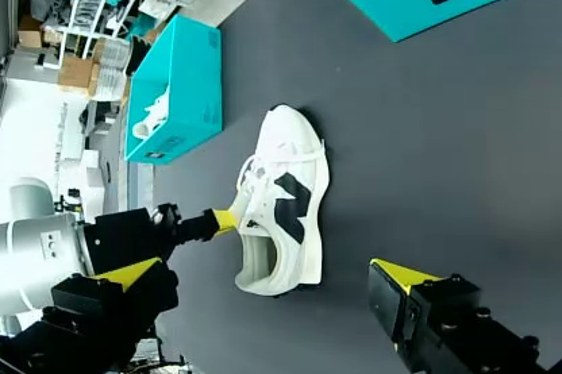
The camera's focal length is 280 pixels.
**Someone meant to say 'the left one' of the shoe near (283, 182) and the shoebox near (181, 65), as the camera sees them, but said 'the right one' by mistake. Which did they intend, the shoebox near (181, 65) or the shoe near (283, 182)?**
The shoebox.

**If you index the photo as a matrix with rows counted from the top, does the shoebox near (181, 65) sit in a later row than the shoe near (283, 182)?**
No.

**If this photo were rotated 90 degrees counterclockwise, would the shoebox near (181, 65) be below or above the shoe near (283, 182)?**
Below.

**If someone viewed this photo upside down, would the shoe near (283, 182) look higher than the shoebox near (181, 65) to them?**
Yes.

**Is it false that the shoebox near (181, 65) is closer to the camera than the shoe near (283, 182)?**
Yes.

